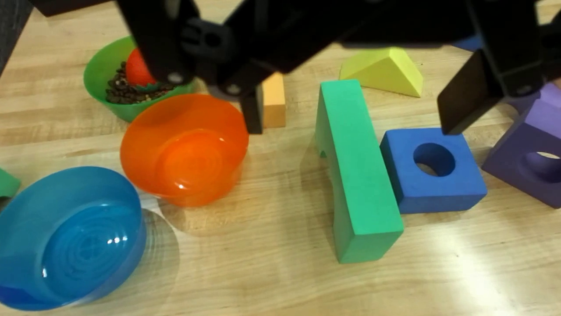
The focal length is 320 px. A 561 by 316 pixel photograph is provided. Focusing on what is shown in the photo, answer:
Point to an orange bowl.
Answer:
(188, 151)

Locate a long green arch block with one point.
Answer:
(363, 175)

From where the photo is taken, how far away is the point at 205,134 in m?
0.40

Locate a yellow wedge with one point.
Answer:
[385, 72]

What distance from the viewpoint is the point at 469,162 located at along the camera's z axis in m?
0.33

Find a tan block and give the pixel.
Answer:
(274, 107)

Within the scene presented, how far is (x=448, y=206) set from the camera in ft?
1.09

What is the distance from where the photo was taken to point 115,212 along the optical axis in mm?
342

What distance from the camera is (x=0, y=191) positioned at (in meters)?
0.35
